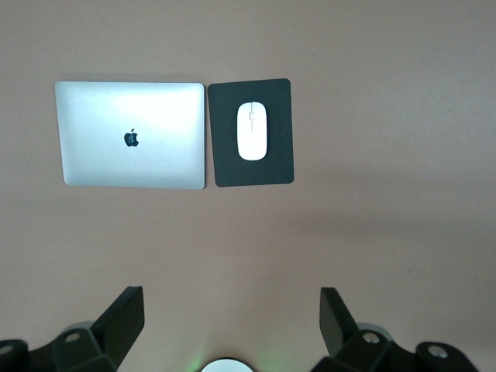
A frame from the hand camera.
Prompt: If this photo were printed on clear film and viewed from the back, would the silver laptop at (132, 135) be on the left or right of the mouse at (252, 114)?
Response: right

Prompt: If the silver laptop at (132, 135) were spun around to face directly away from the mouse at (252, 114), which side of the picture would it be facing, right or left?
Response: left

